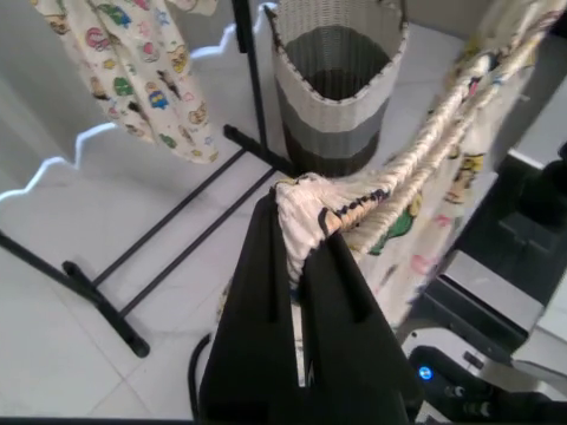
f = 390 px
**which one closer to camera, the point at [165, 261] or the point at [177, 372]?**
the point at [177, 372]

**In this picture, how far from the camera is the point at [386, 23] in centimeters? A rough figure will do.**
102 centimeters

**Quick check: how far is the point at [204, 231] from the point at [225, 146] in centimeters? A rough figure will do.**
35 centimeters

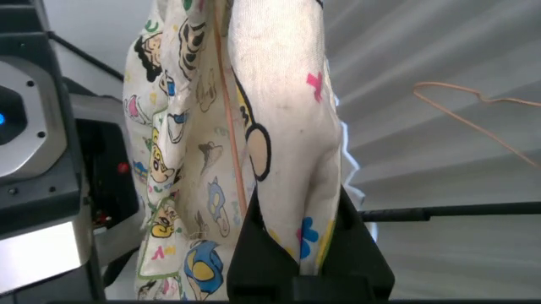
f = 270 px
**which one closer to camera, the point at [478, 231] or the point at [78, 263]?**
the point at [78, 263]

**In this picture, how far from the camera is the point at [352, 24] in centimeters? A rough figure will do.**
137 centimeters

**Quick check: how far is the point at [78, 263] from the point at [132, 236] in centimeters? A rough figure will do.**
54 centimeters

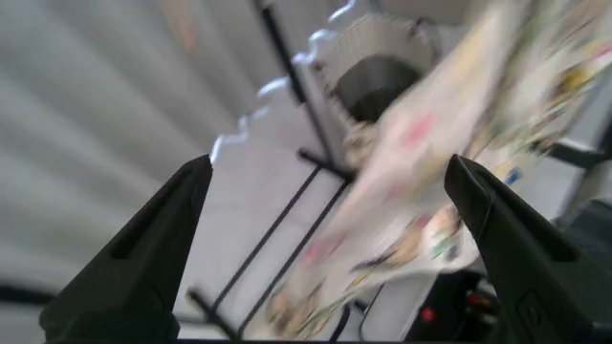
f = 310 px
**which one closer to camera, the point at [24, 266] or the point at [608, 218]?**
the point at [608, 218]

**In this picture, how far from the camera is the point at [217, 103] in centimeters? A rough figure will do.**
136 centimeters

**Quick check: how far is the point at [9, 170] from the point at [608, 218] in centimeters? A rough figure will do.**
133 centimeters

